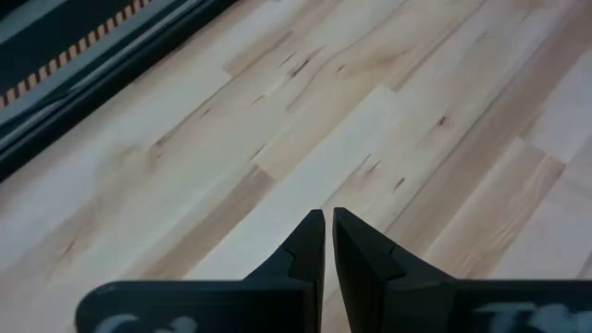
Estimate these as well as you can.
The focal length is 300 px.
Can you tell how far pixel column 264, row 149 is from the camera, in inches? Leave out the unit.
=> 11.6
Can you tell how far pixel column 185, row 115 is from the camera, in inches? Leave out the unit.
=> 12.8
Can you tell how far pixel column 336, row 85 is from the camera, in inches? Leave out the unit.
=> 12.4
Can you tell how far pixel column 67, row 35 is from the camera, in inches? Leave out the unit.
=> 70.5
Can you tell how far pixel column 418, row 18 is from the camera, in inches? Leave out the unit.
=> 13.4
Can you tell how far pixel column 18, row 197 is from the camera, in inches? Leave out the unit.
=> 12.2
